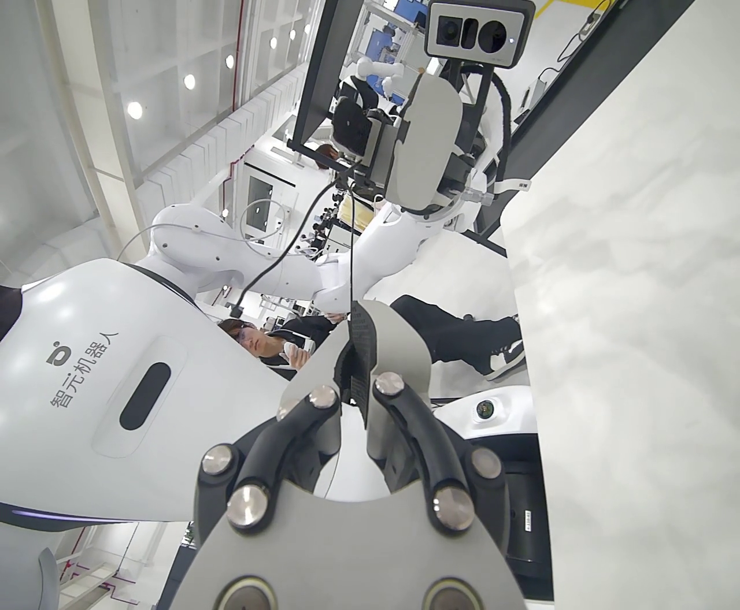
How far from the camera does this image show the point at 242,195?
4750 mm

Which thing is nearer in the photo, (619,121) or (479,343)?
(619,121)

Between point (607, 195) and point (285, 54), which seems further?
point (285, 54)

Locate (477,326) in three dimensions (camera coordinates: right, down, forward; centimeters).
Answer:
(42.1, 10.2, 99.9)

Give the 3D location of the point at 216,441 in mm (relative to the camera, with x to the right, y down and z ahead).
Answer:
(-156, 157, 302)

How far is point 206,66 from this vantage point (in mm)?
3091

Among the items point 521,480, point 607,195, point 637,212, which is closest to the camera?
point 637,212

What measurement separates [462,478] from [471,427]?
0.667 metres

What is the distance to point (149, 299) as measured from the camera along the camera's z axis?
0.990 feet

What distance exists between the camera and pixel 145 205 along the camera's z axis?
9.242ft

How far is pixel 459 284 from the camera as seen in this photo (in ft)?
5.668

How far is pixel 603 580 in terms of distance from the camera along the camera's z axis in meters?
0.184

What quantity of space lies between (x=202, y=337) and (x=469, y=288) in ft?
5.000

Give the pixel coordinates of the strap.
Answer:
[350, 259]

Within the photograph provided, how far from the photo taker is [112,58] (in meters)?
2.037

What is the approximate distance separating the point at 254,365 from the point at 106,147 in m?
2.962

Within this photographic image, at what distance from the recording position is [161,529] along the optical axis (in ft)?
11.542

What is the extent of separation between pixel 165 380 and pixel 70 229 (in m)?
3.459
